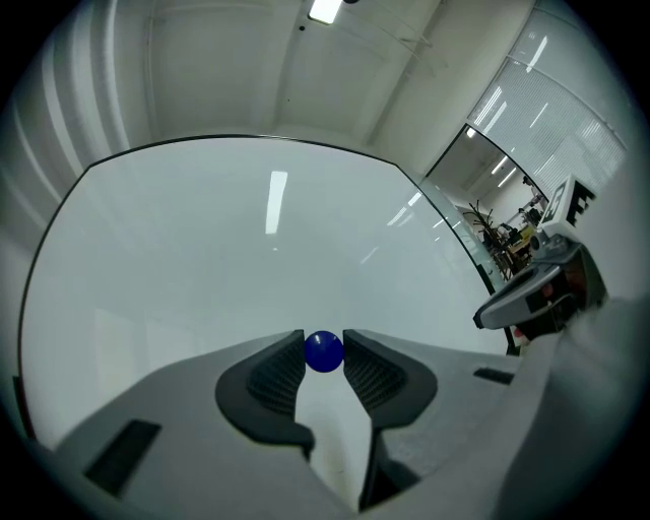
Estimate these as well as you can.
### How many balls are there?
There is one ball.

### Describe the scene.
A gripper holds a small, round blue object between its two black ridged fingers. Behind it is a large, glossy white surface with a thin dark edge, reflecting ceiling lights. To the right are a grey and black device and a glass area with plant-like branches beyond it.

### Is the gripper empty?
No, it isn't.

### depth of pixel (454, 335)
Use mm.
220mm.

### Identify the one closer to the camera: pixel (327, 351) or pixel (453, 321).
Pixel (327, 351) is the nearer one.

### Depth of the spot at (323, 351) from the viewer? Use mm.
About 86mm from the camera.

